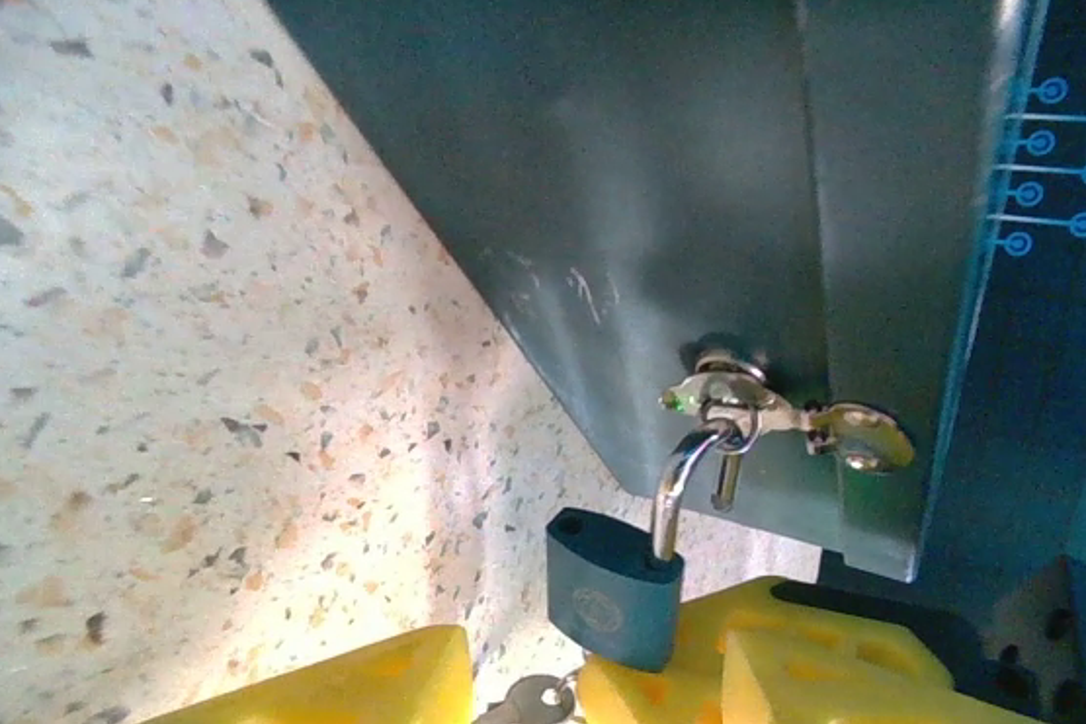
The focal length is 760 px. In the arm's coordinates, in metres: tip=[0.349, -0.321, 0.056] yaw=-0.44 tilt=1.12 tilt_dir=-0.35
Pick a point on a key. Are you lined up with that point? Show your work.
Key: at (528, 691)
Where the gripper would land, going straight down: (332, 570)
Gap right in the image ≈ 0.045 m
Gap up in the image ≈ -0.060 m
Image right, in the arm's axes = (cos(yaw), sin(yaw)) = (cos(-0.44), sin(-0.44)) = (0.905, -0.426)
Image up, in the arm's axes = (-sin(yaw), cos(yaw)) = (0.426, 0.905)
Move = gap right * image right + gap up * image up = 0.045 * (0.905, -0.426) + (-0.060) * (0.426, 0.905) = (0.015, -0.073) m
New position = tip + move = (0.349, -0.321) + (0.015, -0.073) = (0.364, -0.394) m
Distance to move = sqrt(0.015^2 + (-0.073)^2) = 0.075 m
Lined up (within 0.02 m)? 0.075 >= 0.02, so no
